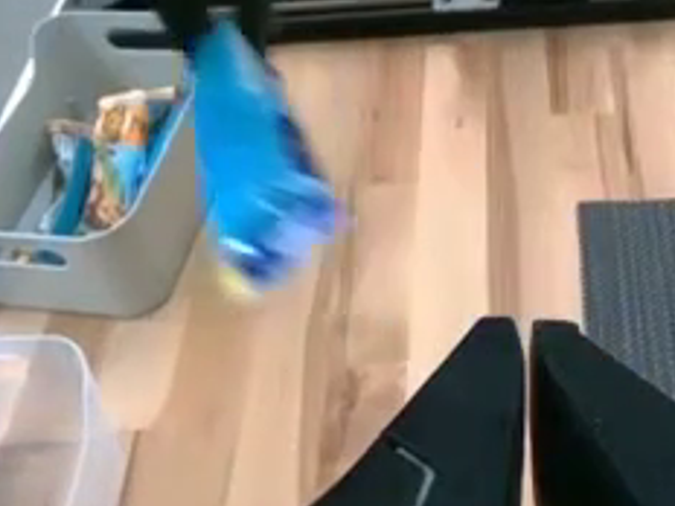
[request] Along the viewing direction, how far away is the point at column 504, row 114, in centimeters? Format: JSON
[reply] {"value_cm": 62.8}
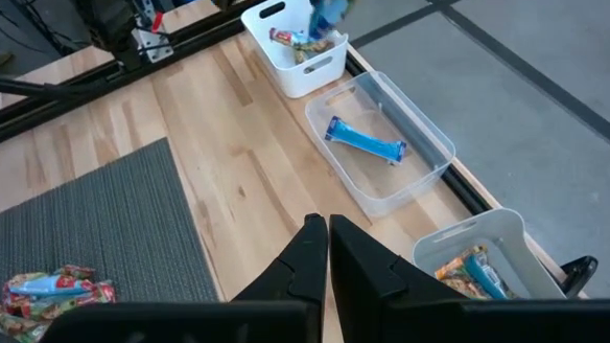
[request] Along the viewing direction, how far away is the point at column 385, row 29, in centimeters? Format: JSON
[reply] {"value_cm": 190.6}
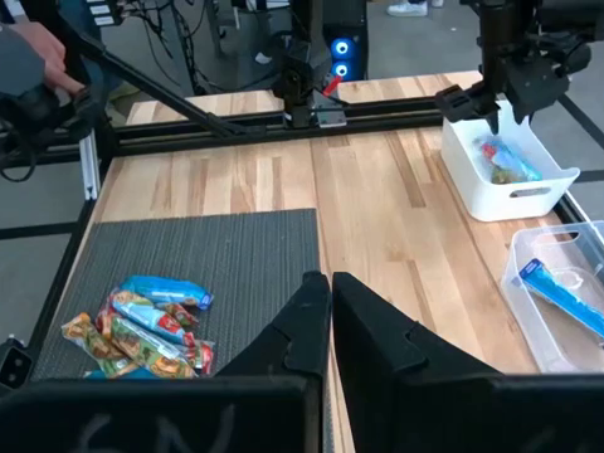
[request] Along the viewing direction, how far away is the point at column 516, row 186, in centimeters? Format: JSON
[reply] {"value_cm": 55.6}
